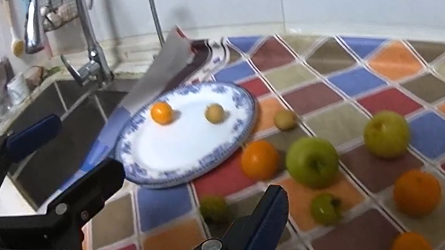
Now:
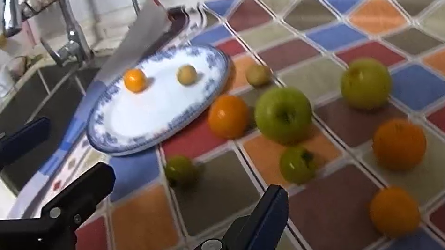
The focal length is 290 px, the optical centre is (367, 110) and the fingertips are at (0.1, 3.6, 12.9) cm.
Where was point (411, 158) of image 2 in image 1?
[427, 204]
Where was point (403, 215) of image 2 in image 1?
out of view
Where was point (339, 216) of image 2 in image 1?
out of view
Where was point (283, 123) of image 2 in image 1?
[313, 172]
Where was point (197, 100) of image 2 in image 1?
[227, 140]
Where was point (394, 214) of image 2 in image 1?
out of view
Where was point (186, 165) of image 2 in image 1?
[219, 204]
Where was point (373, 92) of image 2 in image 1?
[394, 143]
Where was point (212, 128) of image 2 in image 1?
[245, 171]
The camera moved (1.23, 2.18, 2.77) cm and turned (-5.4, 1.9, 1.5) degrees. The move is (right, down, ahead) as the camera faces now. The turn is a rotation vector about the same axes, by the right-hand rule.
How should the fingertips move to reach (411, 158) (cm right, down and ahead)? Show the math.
Match in image 1: (427, 204)
Lens distortion: too large to triangulate
Estimated depth ≈ 21.3 cm
Right of the camera = (x - centre x) × depth / focal length = (411 - 367) × 21.3 / 290 = 3.2 cm
Down from the camera = (y - centre y) × depth / focal length = (158 - 110) × 21.3 / 290 = 3.5 cm
Offset = (right, down, depth) - fingertips = (3.2, 3.5, 21.3) - (0.1, 3.6, 12.9) = (3.1, -0.1, 8.4) cm
Would the fingertips close on that exact spot? no
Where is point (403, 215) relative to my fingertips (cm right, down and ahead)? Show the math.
Match in image 1: out of view, so can't triangulate
Estimated depth ≈ 17.3 cm
Right of the camera ≈ 2.3 cm
Down from the camera ≈ 6.6 cm
Offset = (right, down, depth) - fingertips = (2.3, 6.6, 17.3) - (0.1, 3.6, 12.9) = (2.2, 3.0, 4.4) cm
Would the fingertips close on that exact spot? no
